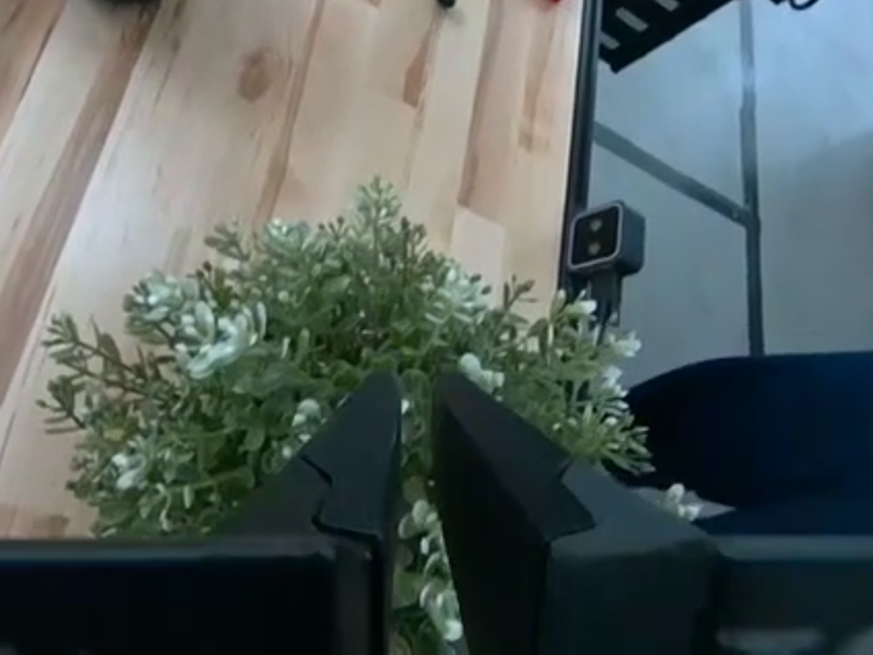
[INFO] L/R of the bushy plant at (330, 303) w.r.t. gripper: left
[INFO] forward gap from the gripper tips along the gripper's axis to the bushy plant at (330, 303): 81 mm
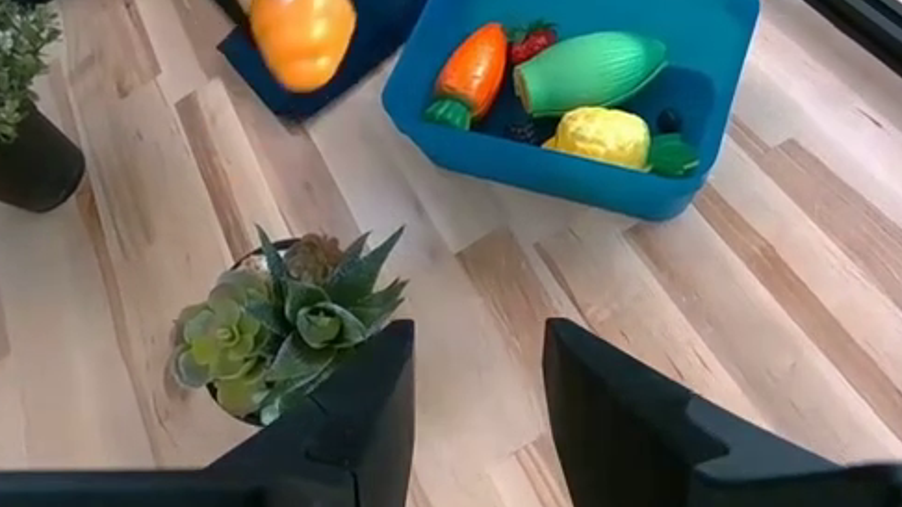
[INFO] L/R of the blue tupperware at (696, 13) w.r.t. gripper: right
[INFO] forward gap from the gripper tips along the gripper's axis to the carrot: 303 mm
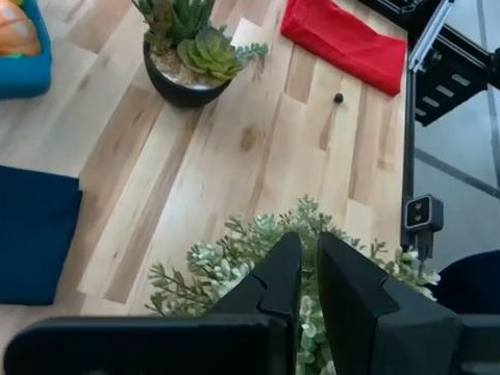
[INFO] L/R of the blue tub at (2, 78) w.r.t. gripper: left
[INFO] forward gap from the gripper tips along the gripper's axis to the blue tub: 215 mm
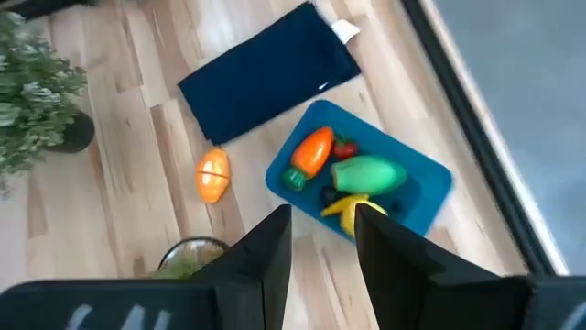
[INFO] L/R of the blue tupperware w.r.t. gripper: right
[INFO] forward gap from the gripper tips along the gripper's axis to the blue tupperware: 246 mm
